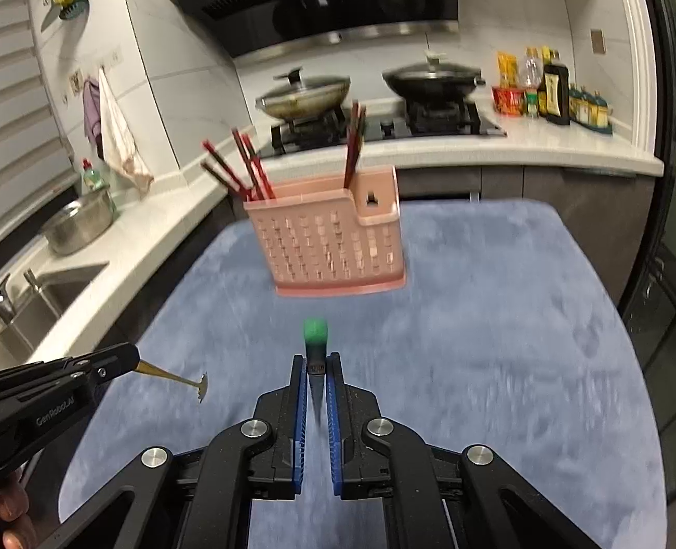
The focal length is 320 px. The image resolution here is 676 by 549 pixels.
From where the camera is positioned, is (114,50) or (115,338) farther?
(114,50)

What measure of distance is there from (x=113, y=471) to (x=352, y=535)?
287mm

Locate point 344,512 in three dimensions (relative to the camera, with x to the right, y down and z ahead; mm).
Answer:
(9, 200, 218)

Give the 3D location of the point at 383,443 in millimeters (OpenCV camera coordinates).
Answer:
(12, 41, 71)

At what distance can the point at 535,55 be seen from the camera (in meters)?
0.837

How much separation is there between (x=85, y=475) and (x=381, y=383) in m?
0.394

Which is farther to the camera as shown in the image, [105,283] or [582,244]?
[582,244]

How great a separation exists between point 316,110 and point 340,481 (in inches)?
39.75

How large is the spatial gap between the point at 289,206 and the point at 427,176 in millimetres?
511

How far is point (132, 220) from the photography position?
29.70 inches

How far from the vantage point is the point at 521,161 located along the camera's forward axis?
0.673 meters

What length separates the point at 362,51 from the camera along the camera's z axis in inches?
41.04

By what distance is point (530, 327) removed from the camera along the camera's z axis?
32.7cm

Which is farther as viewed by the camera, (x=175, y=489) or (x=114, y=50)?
(x=114, y=50)

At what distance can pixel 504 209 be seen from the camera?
0.538m

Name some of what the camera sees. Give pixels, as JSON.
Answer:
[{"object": "gold flower-headed spoon", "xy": [175, 379]}, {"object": "green chopstick", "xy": [316, 335]}, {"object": "sink", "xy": [30, 311]}]

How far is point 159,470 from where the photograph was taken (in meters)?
0.055

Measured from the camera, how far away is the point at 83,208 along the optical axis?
0.647 m
